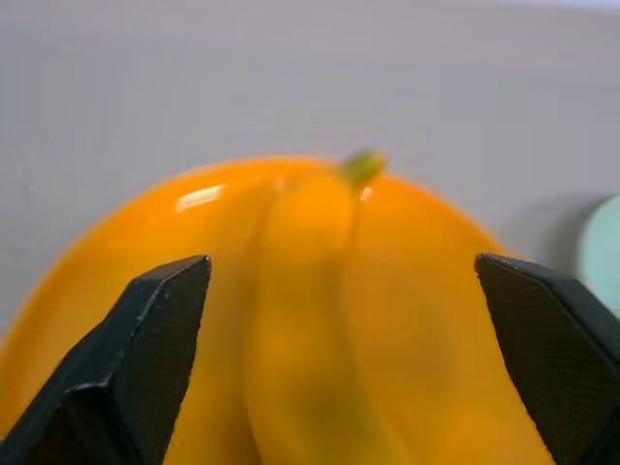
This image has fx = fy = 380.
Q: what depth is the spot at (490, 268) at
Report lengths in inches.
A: 4 inches
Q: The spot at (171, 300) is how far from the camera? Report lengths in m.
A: 0.08 metres
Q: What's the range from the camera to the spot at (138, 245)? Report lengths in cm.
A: 18 centimetres
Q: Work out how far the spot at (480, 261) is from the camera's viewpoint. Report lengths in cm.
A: 10 centimetres
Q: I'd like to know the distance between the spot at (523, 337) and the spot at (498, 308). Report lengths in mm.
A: 12 millimetres
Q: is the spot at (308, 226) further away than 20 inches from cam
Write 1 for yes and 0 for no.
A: 0
